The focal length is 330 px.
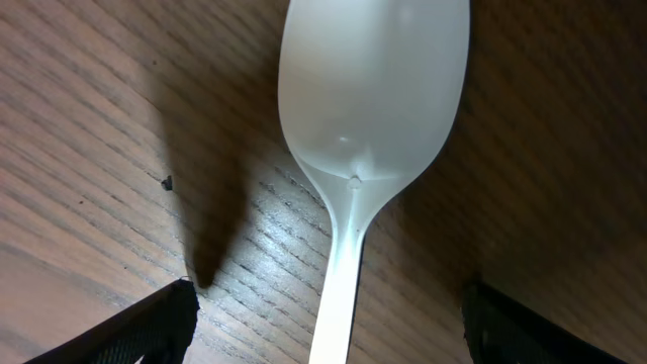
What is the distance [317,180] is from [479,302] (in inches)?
2.06

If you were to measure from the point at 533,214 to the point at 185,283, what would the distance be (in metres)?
0.094

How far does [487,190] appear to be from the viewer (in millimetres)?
80

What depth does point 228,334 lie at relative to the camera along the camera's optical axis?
10.7 centimetres

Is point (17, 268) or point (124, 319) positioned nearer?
point (124, 319)

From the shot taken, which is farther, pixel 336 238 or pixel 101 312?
pixel 101 312

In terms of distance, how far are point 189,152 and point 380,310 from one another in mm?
71

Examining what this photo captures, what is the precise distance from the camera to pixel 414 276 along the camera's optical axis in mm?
93

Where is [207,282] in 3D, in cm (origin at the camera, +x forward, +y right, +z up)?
(9.8, -3.5, -3.0)

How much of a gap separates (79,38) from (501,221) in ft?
0.349

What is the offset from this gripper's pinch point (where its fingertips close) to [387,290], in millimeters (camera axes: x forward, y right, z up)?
(0, 19, 2)

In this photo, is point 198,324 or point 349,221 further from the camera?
point 198,324

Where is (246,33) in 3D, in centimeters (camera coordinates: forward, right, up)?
(6.7, -1.6, 3.0)

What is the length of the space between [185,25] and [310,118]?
0.104 ft

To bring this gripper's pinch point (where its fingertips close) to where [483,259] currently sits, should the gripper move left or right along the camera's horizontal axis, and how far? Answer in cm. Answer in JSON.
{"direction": "right", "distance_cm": 4.4}

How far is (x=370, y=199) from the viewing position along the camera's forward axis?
0.081 metres

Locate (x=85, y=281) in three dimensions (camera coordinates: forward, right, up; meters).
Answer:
(0.100, -0.074, -0.031)

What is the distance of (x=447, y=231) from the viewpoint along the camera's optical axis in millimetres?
85

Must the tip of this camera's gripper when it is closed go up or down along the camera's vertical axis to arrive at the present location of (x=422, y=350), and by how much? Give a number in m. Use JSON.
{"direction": "down", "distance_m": 0.021}

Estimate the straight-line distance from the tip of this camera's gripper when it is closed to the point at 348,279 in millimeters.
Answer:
10

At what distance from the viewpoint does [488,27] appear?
0.064m

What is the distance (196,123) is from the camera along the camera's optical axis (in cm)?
7.6

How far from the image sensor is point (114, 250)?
0.094 m

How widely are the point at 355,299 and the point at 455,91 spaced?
0.210 ft

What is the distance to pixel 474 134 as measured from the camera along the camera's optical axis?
0.074 meters
